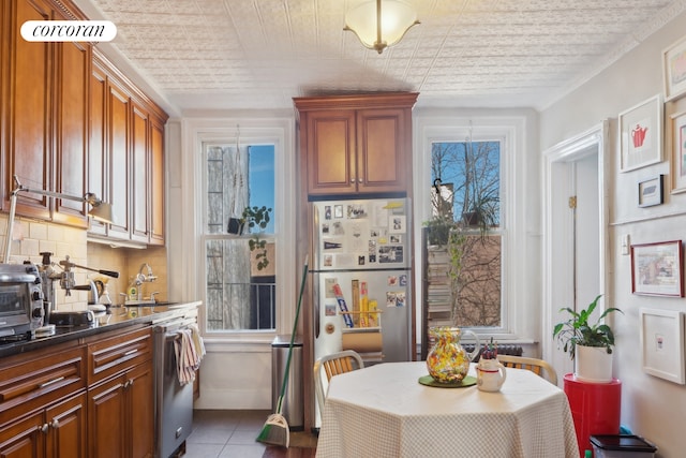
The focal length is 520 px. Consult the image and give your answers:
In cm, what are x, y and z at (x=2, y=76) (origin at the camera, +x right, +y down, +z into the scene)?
(-141, -63, 215)

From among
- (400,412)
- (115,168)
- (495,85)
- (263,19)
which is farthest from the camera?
(495,85)

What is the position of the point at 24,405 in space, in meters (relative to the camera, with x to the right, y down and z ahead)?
(-1.11, 0.61, 1.80)

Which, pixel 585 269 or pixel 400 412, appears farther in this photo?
pixel 585 269

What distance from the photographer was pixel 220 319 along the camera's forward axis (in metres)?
4.61

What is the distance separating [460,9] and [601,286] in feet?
6.52

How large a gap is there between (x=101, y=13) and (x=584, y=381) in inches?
135

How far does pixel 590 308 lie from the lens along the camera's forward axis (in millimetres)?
3238

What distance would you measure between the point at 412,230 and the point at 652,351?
1667 millimetres

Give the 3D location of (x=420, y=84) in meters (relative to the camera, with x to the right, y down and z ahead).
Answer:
(0.59, -1.10, 3.94)

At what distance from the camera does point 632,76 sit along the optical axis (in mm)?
3129

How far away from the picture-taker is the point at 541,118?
4.50 meters

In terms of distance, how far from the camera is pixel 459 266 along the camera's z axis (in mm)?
4246

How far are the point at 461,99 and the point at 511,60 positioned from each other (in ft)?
2.84

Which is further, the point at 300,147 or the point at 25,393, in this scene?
the point at 300,147

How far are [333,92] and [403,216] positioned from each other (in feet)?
3.73

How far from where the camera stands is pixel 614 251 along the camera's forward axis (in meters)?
3.29

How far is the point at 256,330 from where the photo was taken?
4.59m

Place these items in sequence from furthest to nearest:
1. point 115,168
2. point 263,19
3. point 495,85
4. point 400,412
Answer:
point 495,85 → point 115,168 → point 263,19 → point 400,412

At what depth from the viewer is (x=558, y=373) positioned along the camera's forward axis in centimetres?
418

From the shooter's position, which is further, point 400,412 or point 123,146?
point 123,146

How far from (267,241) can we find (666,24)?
325 centimetres

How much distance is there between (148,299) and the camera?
438cm
